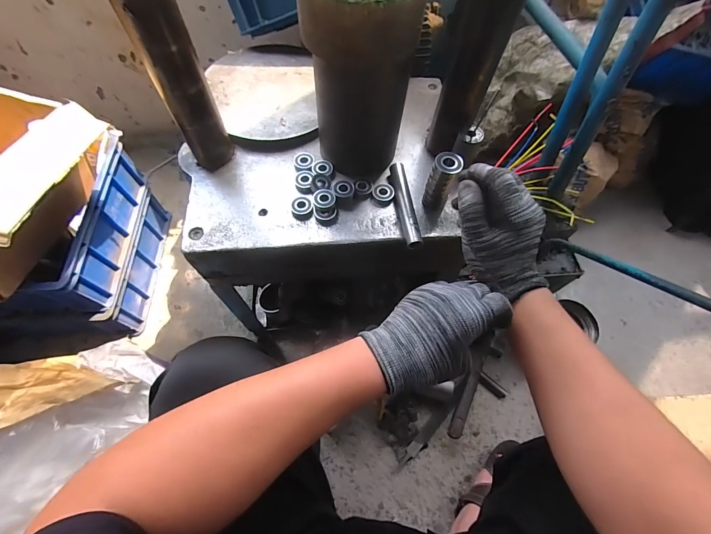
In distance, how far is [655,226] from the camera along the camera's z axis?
1.041 meters

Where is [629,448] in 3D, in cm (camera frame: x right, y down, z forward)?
(21.8, 14.4, 25.9)

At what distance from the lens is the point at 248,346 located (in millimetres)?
385

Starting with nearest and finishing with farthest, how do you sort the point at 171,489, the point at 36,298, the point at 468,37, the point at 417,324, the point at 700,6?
1. the point at 171,489
2. the point at 417,324
3. the point at 468,37
4. the point at 700,6
5. the point at 36,298

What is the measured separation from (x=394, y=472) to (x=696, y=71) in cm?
121.8

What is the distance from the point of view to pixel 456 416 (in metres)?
0.742

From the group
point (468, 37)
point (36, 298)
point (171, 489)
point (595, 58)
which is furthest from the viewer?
point (36, 298)

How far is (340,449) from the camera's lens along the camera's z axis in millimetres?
749

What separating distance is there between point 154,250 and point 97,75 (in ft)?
1.853

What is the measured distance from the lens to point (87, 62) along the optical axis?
3.105 feet

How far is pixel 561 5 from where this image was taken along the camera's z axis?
0.694 metres

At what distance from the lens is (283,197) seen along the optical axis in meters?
0.517

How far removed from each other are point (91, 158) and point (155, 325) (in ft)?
1.379

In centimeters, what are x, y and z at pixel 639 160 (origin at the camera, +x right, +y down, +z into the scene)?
(94.0, -35.3, 107.8)

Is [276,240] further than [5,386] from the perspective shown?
No

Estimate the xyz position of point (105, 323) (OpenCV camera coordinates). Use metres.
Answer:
(-0.578, 0.130, 0.753)

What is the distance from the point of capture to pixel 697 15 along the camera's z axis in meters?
0.517

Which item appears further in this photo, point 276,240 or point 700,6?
point 700,6

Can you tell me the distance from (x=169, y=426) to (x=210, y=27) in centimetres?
101.4

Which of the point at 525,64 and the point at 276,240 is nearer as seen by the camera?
the point at 276,240

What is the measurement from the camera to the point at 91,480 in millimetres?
230

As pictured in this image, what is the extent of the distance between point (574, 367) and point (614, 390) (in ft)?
0.106

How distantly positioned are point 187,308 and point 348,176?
0.627m
